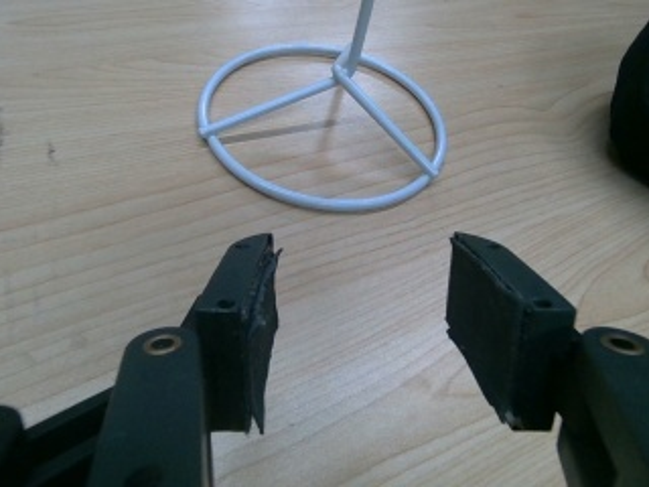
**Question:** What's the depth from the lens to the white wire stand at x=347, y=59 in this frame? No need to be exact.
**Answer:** Roughly 0.22 meters

